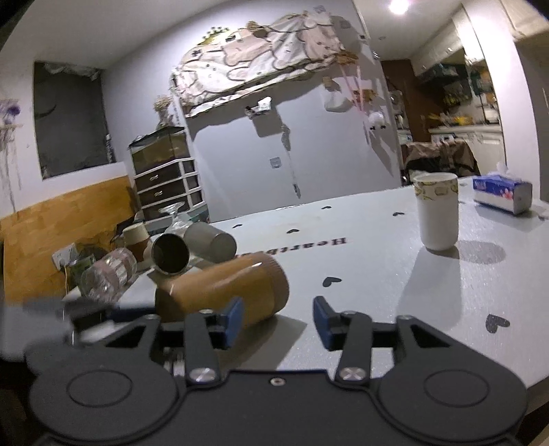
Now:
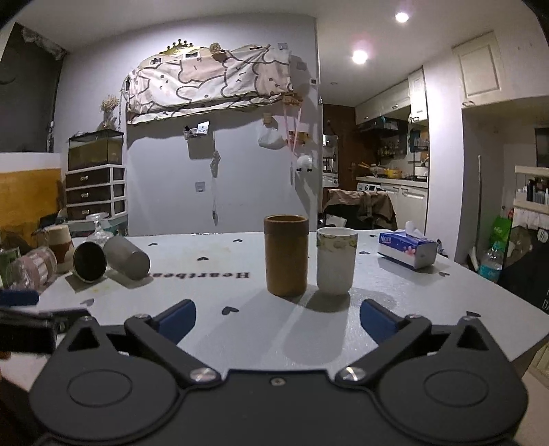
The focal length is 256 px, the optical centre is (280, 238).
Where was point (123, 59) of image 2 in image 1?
[162, 60]
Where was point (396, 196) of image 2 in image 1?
[472, 144]
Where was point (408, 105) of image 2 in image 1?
[461, 47]
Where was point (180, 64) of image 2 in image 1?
[222, 49]
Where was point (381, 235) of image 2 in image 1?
[474, 181]
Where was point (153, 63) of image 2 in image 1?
[194, 56]
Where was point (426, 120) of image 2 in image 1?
[483, 60]
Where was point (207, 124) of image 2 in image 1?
[267, 99]
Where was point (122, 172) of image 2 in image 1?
[192, 164]
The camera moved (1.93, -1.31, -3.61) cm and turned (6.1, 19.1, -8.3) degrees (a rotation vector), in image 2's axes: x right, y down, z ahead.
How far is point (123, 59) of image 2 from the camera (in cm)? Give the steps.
Same point in image 1: (162, 60)
Lens distortion: too large to triangulate
Depth ≈ 105.0 cm
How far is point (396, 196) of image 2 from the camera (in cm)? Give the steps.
Same point in image 1: (472, 144)
Lens distortion: too large to triangulate
Depth ≈ 236.8 cm
